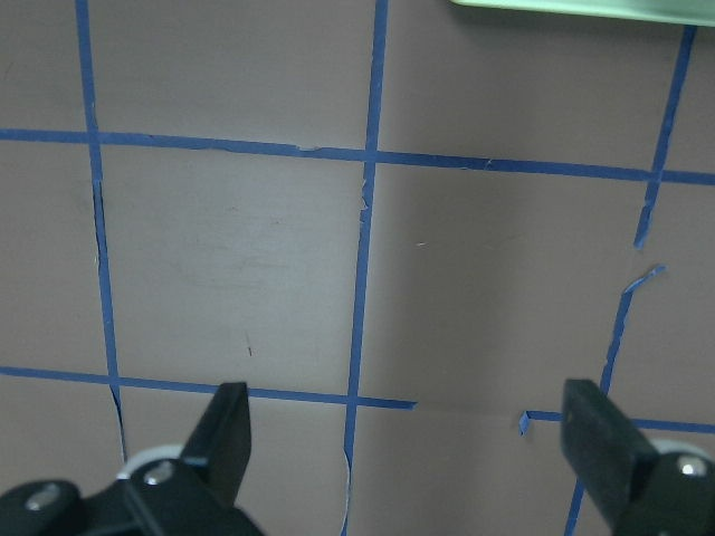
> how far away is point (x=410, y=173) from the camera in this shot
44.5 cm
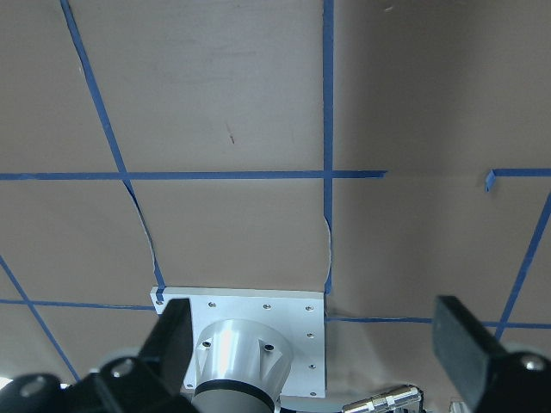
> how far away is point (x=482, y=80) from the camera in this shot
36.6 cm
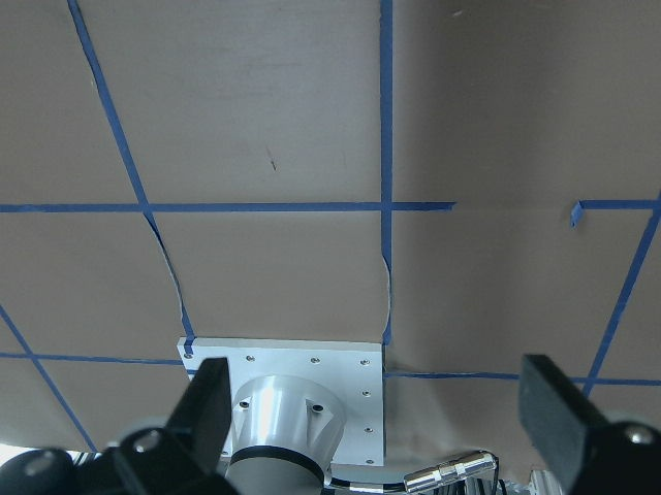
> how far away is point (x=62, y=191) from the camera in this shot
47.6 cm
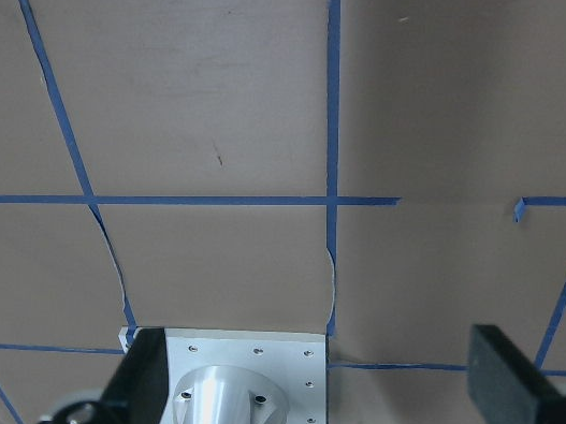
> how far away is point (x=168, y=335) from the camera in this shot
59.2 cm
